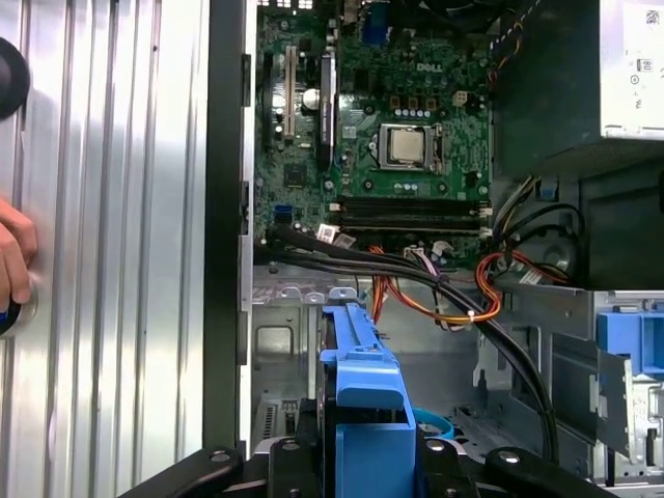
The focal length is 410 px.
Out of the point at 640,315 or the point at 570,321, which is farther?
the point at 570,321

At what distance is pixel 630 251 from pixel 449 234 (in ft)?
0.524

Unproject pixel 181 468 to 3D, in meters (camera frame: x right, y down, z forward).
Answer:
(-0.036, 0.051, 0.097)

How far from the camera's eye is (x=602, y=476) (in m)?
0.270

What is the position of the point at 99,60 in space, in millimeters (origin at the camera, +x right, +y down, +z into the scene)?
(-227, -188, 394)

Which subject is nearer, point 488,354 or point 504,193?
point 488,354

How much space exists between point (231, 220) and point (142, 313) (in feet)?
0.715

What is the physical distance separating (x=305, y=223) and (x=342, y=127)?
10.1 cm

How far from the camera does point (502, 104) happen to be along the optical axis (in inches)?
16.05

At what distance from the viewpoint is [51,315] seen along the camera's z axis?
15.16 inches

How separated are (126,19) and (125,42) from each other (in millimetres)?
23

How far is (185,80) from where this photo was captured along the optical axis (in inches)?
15.85

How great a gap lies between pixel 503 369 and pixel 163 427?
326 mm

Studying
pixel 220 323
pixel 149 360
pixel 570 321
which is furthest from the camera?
pixel 149 360

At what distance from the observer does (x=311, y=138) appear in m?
0.396

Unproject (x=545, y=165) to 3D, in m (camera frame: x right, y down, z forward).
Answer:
(0.187, -0.078, 0.358)

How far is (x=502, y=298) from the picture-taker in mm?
385

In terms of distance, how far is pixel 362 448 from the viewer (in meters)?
0.109

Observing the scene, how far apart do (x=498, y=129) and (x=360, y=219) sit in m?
0.173

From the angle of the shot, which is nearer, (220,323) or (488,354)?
(220,323)

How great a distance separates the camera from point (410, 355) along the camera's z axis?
0.419 metres

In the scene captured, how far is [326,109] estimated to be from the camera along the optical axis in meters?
0.328

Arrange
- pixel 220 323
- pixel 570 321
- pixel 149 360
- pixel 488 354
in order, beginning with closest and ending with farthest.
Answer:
pixel 220 323 → pixel 570 321 → pixel 488 354 → pixel 149 360
